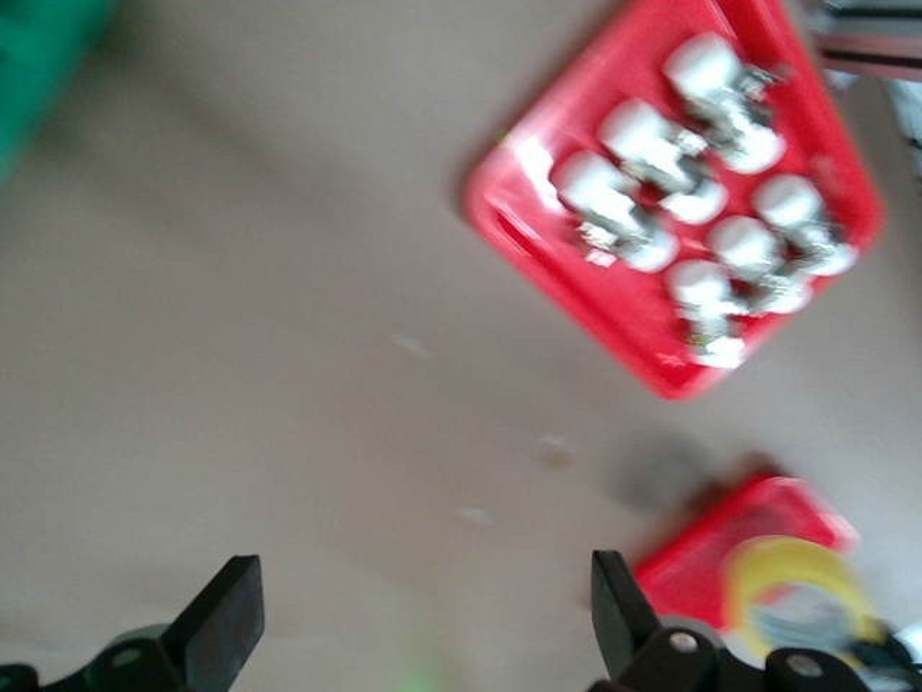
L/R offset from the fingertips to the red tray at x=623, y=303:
right: 15.8 cm
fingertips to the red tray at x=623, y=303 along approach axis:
37.0 cm
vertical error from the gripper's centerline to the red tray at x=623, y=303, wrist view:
up: 7.6 cm
